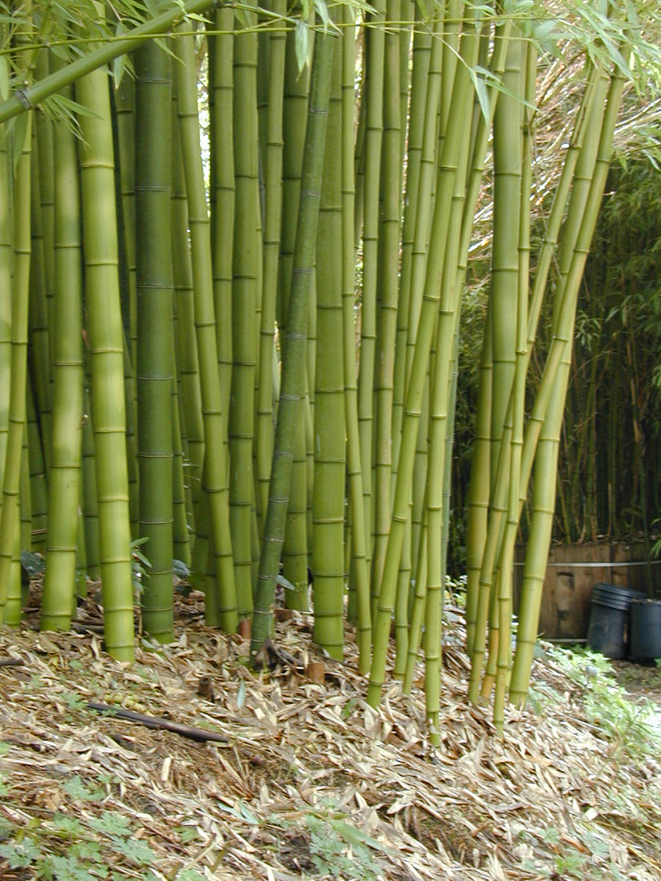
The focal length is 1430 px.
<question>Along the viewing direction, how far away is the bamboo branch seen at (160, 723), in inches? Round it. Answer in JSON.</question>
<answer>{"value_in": 135}</answer>
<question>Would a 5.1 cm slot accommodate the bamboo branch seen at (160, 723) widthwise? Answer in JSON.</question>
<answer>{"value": true}</answer>
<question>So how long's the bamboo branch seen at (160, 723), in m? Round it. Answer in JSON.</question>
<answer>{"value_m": 0.35}</answer>
